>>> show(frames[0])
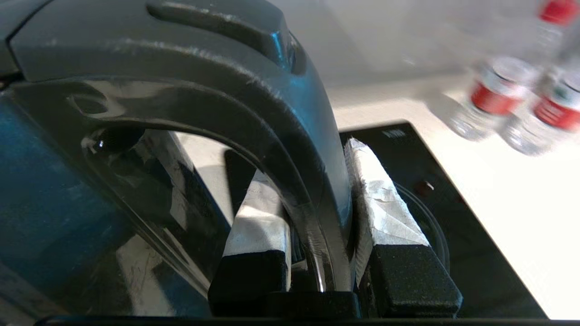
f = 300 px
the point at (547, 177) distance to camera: 46.4 centimetres
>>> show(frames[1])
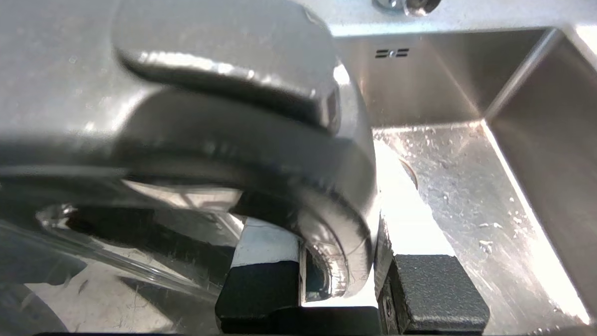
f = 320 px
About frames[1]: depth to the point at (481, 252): 43.5 centimetres
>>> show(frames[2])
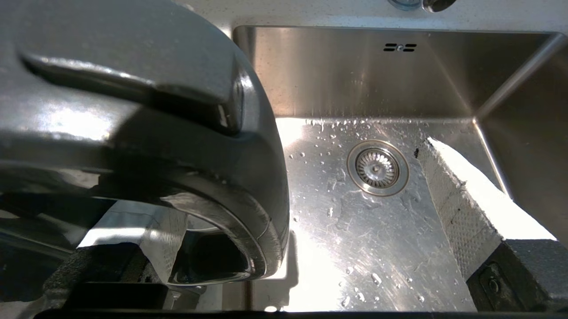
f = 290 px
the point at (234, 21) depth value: 37.8 centimetres
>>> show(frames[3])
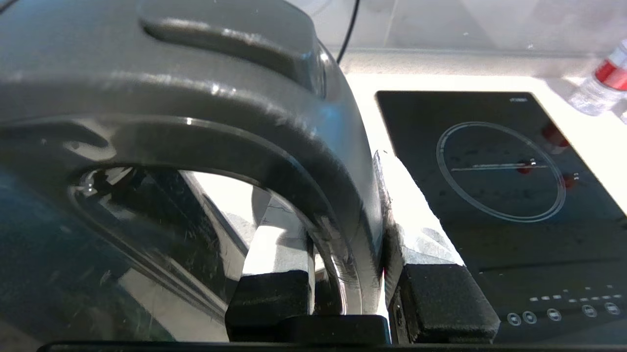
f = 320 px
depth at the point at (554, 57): 64.3 centimetres
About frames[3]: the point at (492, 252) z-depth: 40.7 centimetres
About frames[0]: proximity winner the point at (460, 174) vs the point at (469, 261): the point at (469, 261)
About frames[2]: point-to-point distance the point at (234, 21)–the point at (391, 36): 22.0 centimetres
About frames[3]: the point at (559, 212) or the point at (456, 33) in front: the point at (559, 212)
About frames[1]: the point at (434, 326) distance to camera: 6.7 centimetres
